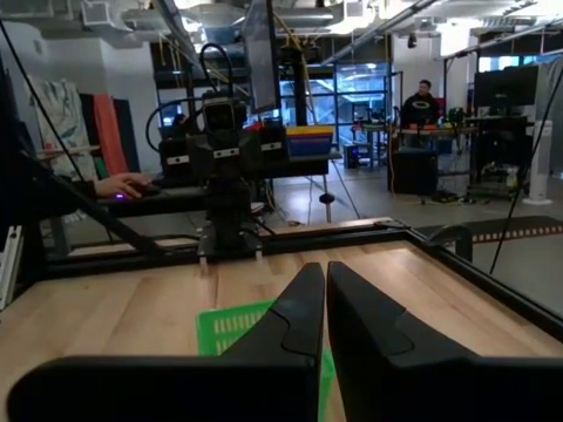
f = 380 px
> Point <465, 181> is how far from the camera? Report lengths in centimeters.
About 481.5 cm
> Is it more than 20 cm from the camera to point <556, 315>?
Yes
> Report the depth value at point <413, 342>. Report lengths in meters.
About 0.062 m
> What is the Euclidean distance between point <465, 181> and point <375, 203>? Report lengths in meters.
About 1.368 m
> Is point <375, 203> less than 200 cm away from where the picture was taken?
No
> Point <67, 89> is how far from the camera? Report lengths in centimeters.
About 457.3 cm
